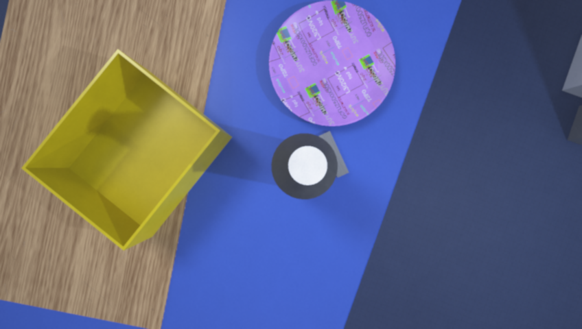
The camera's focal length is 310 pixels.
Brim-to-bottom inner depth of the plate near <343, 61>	12 mm
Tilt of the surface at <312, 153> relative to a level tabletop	0 degrees
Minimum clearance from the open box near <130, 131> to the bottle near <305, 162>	73 mm
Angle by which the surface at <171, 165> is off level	0 degrees
